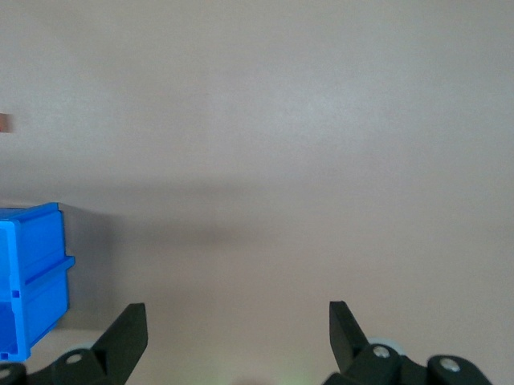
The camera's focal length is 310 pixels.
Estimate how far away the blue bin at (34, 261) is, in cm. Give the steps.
Actual size ≈ 24.8 cm
Edges: (37, 206), (37, 342)
Apparent size = 342 − 206 = 136 px
Distance from the camera = focal length × actual size / apparent size = 310 × 24.8 / 136 = 56.5 cm
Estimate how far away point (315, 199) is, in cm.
62.3
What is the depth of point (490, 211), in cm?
61.8
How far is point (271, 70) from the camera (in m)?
0.58
